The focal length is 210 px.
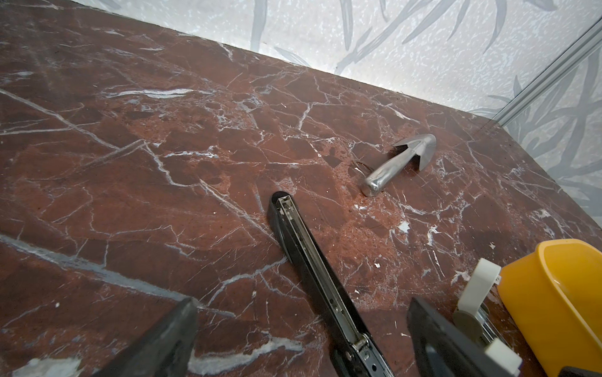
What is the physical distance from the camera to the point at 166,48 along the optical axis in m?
0.35

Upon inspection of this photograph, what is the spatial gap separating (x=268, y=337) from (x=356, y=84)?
497mm

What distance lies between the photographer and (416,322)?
0.09m

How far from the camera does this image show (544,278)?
0.725ft

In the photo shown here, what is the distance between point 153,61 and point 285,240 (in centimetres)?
32.9

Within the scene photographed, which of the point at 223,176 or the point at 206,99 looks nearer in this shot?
the point at 223,176

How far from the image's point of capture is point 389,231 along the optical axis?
0.28 metres

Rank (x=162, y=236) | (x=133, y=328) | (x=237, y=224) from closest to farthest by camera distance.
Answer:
1. (x=133, y=328)
2. (x=162, y=236)
3. (x=237, y=224)

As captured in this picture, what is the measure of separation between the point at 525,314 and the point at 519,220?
0.22 meters

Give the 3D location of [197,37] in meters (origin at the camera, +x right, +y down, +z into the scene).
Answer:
(-0.196, -0.267, 0.405)

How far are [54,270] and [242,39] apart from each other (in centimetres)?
46.4

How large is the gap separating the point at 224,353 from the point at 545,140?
0.93 metres

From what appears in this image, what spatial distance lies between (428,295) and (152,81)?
435 mm

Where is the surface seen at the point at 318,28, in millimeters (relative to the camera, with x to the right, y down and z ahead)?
(39, -322, 461)

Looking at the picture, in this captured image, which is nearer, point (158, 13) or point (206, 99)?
point (206, 99)

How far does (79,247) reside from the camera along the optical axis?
6.63 inches

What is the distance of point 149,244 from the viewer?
0.18 meters

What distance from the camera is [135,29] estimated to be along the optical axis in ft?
1.18

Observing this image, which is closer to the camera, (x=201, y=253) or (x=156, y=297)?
(x=156, y=297)

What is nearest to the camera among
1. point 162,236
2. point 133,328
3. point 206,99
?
point 133,328

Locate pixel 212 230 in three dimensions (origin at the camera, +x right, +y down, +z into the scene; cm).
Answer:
(-8.5, 3.8, 20.7)

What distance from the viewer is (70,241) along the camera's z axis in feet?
0.55

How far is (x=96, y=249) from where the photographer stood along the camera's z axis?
17.1 cm
